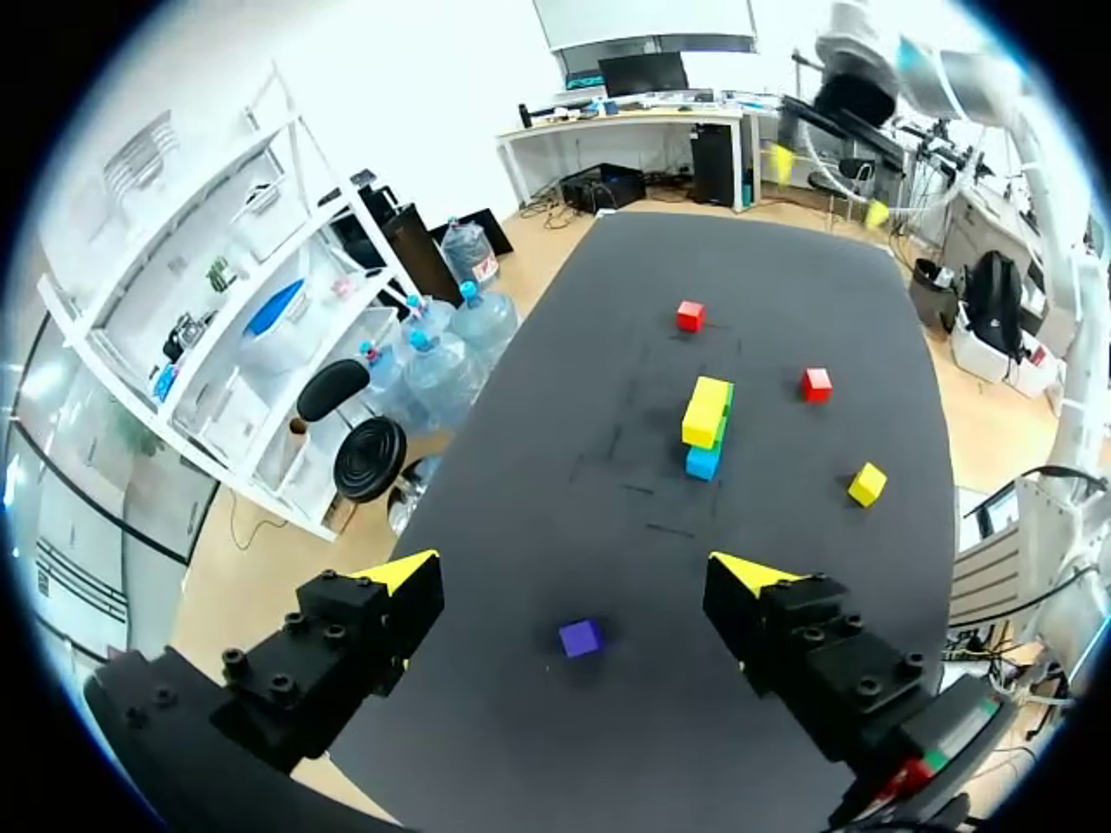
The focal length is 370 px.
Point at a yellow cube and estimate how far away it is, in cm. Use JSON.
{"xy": [703, 417], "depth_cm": 31.7}
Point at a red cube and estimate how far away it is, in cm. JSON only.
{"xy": [691, 313], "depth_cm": 47.5}
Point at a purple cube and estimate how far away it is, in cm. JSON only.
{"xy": [580, 637], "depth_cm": 29.1}
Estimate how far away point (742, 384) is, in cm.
42.8
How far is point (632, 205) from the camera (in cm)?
220.3
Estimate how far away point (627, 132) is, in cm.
228.8
